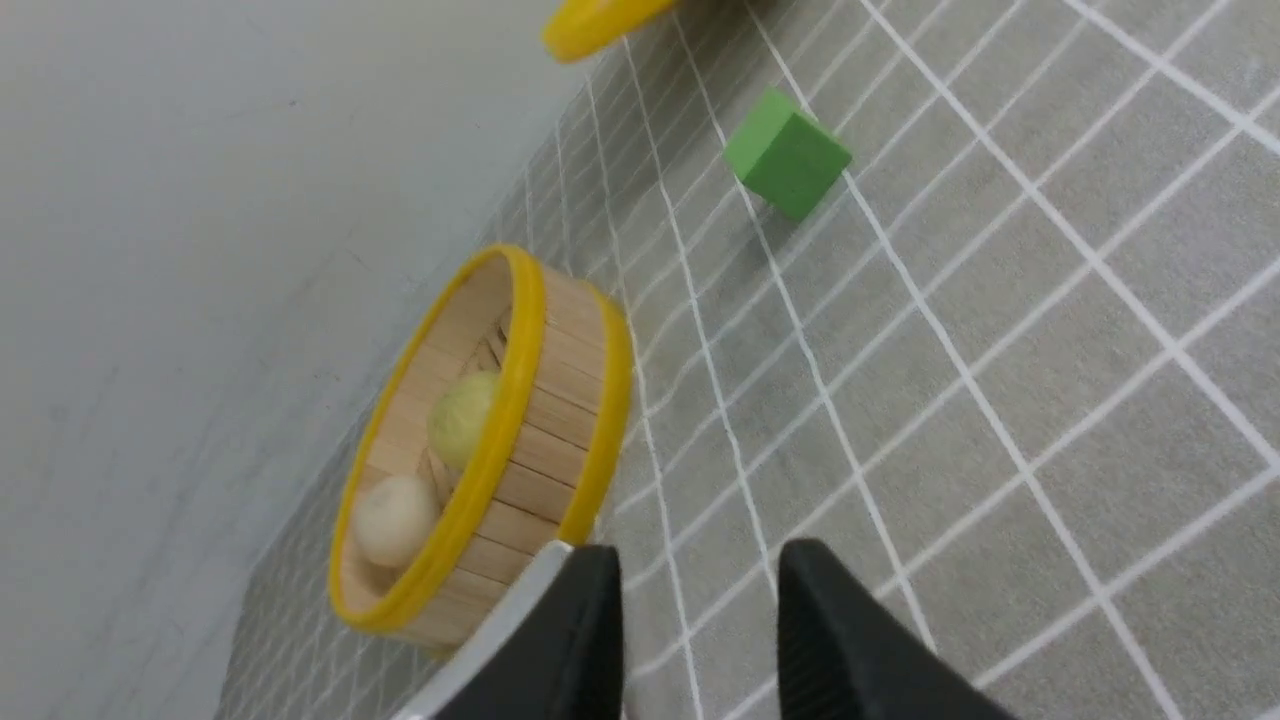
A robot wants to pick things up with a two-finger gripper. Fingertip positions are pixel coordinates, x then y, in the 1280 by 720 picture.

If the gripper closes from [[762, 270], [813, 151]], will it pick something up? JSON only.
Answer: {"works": false, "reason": "finger_hits_object"}

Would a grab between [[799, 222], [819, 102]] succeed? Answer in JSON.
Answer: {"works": true}

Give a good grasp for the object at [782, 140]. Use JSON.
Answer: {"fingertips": [[762, 218], [848, 106]]}

